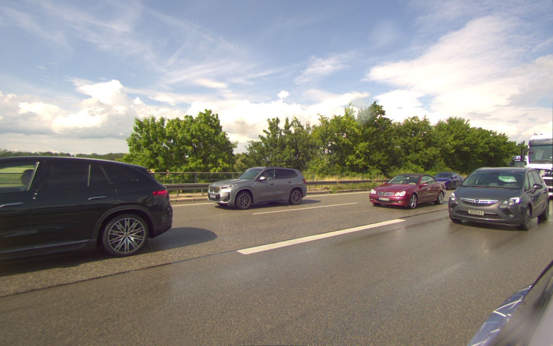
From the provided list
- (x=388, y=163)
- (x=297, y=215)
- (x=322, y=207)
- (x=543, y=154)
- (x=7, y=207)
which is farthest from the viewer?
(x=388, y=163)

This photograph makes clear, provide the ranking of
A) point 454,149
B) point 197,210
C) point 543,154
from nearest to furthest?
point 197,210, point 543,154, point 454,149

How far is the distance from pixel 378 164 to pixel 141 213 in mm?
28861

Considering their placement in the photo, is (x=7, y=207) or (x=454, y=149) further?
(x=454, y=149)

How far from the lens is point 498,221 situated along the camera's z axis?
291 inches

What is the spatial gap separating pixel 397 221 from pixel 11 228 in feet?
28.1

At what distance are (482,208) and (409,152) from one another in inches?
1460

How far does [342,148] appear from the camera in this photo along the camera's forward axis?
28723 millimetres

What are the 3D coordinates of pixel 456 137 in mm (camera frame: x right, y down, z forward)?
(28544, -4812, 44431)

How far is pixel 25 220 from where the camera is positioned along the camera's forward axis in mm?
4049

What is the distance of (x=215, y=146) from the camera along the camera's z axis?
22.2 m

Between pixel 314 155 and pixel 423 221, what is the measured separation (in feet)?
64.3

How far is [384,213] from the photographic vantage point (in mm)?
9898

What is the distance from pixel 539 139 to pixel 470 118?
34339 mm

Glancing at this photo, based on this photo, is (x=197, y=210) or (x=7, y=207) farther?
(x=197, y=210)

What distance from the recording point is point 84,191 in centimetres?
455

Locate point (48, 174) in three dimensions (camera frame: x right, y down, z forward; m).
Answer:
(-3.67, 0.08, 4.67)

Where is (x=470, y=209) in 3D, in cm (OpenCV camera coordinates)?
(547, 106, 792)

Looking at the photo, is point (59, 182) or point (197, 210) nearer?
point (59, 182)

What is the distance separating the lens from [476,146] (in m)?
45.7

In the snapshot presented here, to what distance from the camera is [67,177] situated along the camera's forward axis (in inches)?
177

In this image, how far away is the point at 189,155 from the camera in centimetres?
2132

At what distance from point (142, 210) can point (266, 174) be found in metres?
6.54
